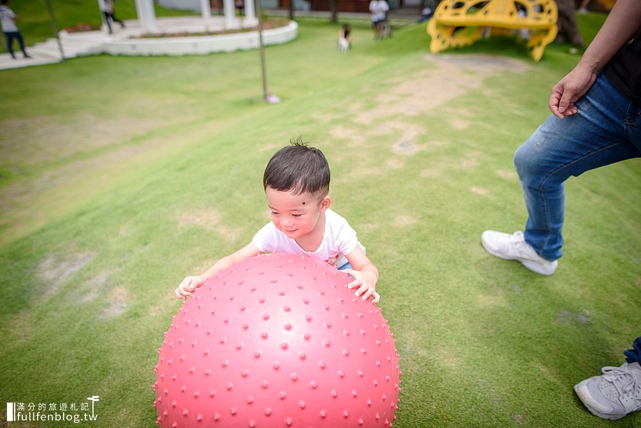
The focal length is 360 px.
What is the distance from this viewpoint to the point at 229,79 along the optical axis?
32.9 ft

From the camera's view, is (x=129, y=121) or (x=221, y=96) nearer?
(x=129, y=121)

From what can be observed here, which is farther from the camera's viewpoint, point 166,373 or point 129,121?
point 129,121

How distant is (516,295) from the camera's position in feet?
8.01

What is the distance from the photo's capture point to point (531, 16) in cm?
842

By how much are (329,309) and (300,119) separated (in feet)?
15.0

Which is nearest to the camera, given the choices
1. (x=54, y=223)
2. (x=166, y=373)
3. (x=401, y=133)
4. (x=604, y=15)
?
(x=166, y=373)

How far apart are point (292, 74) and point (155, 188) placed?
25.1 feet

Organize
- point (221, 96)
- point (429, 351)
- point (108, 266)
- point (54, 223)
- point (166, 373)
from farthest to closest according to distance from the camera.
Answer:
point (221, 96)
point (54, 223)
point (108, 266)
point (429, 351)
point (166, 373)

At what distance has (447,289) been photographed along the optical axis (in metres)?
2.46

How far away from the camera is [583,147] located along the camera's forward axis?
1.79 m

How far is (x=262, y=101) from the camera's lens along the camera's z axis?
7957mm

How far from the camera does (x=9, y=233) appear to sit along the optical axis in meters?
3.59

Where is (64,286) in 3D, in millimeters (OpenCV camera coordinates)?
(-1880, 529, 2623)

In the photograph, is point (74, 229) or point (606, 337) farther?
point (74, 229)

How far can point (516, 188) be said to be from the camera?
3645 mm

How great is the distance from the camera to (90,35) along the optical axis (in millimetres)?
14734

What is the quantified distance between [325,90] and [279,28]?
1136 centimetres

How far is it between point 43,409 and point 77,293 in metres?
0.89

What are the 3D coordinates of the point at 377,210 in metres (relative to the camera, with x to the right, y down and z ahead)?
(0.52, -0.03, 3.28)

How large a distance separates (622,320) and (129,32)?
725 inches

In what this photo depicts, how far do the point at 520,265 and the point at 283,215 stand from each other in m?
2.03

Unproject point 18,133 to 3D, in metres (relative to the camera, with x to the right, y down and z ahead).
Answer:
(-5.17, -1.38, 6.12)
